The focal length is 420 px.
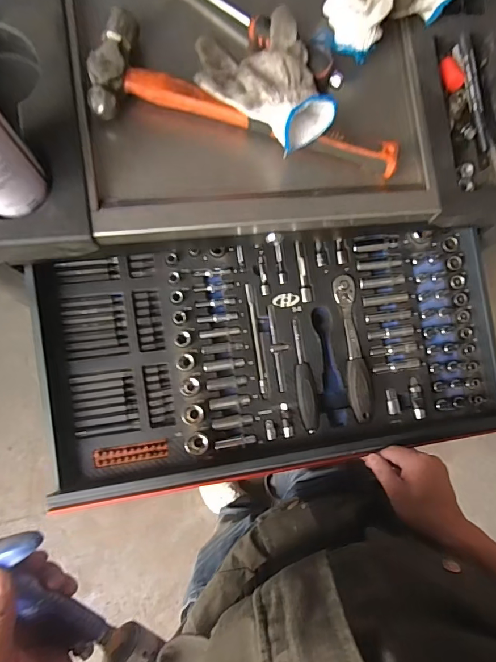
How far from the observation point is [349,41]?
494 millimetres

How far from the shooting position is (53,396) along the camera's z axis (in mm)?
509

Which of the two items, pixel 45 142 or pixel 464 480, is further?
pixel 464 480

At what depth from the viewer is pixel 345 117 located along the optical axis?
0.536 meters

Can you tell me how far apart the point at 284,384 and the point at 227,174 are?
10.05 inches

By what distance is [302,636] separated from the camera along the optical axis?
222mm

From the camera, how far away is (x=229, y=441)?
51.7 cm

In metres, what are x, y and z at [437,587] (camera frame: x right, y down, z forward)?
(0.155, 0.210, 0.300)

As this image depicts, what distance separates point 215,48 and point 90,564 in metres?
1.379

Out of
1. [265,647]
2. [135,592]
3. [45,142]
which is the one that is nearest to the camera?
[265,647]

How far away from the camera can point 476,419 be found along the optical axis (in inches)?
20.44

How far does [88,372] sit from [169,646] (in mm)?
325

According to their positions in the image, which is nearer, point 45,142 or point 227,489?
point 45,142

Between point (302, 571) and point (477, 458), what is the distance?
55.23 inches

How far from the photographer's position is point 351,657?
20.2cm

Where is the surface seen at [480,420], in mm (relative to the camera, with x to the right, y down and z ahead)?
(318, 123, 517)

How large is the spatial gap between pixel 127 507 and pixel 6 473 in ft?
1.245

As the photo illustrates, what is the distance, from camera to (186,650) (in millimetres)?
311

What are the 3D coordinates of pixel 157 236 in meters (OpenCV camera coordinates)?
(-0.103, -0.108, 0.539)

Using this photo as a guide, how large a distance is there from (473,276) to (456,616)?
17.06 inches

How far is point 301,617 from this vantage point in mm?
235

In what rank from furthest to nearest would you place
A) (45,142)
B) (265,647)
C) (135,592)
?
(135,592) → (45,142) → (265,647)

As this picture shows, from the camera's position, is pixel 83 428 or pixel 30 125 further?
pixel 83 428
